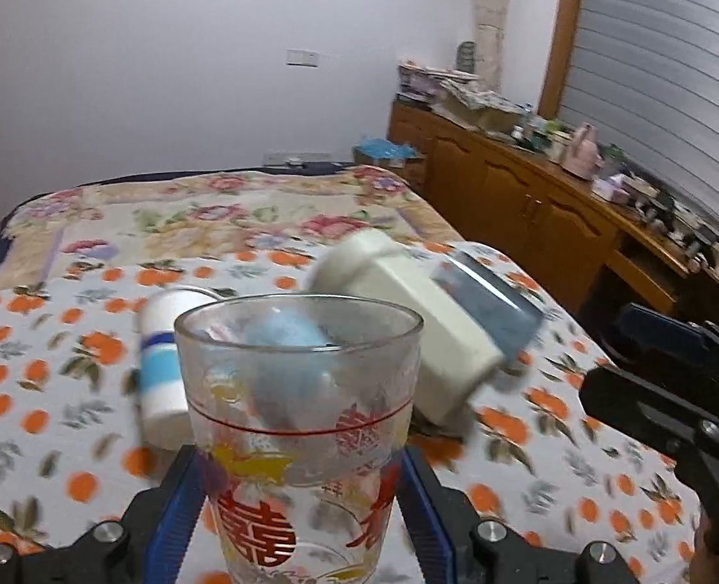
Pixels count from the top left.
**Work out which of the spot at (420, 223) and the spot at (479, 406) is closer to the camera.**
spot at (479, 406)

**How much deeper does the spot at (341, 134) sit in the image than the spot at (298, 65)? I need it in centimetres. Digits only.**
36.9

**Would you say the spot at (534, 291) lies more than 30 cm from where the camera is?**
yes

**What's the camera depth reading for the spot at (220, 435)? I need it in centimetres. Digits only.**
7.8

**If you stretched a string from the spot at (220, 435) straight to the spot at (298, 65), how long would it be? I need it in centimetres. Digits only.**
224.1

